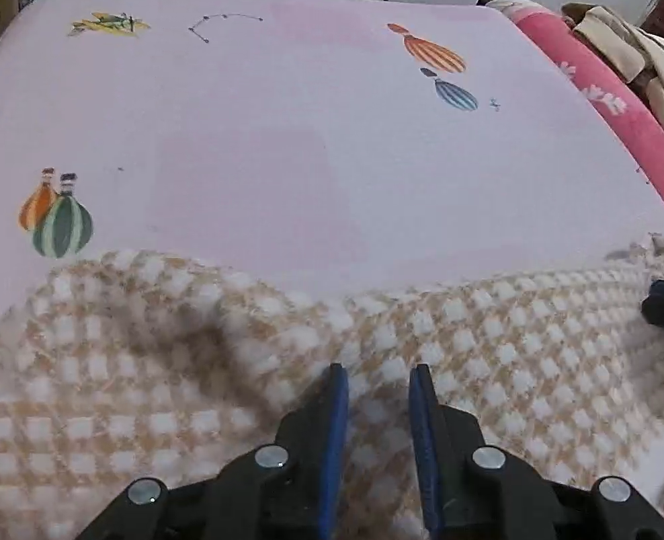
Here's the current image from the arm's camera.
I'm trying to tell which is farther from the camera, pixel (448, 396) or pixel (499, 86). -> pixel (499, 86)
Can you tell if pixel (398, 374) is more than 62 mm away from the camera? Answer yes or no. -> yes
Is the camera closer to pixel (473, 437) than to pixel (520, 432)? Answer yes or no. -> yes
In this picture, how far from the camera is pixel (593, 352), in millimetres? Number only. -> 150
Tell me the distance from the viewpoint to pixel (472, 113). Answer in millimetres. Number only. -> 294
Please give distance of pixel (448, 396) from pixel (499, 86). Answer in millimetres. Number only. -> 318
